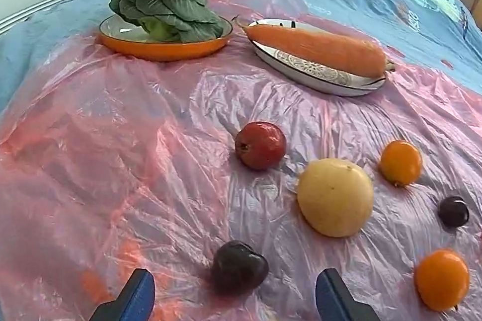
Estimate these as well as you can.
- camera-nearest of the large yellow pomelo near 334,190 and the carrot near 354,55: large yellow pomelo
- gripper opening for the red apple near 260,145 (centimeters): 3
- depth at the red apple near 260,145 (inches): 8
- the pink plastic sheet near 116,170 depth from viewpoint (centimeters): 18
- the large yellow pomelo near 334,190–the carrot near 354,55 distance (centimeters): 24
